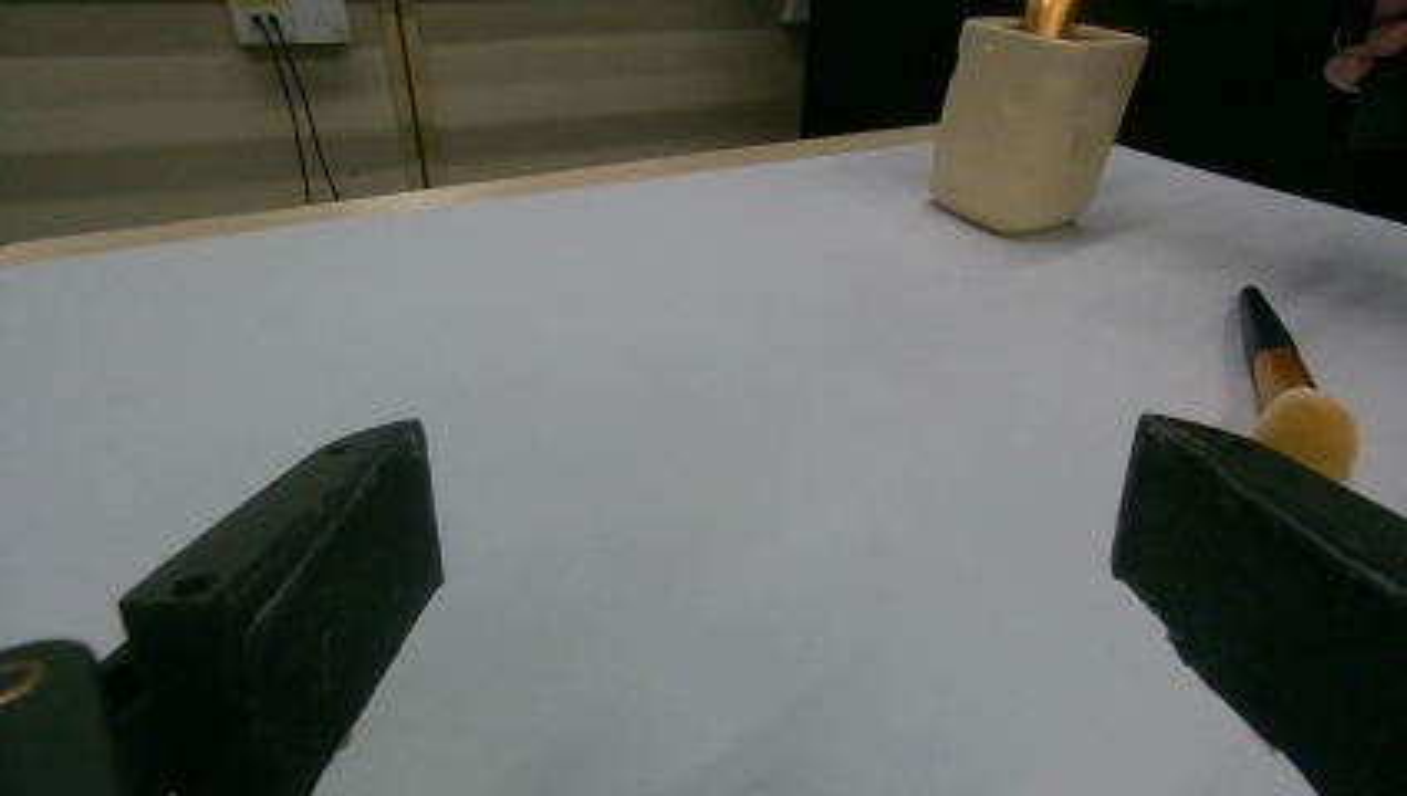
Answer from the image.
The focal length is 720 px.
If a pan meant to centre the cream square cup went the wrong way, which edge of the view would the cream square cup drift toward, right or left?
a: left b: right
b
To drag the cream square cup toward the centre of the photo, which way should it be pulled, right or left?
a: right b: left
b
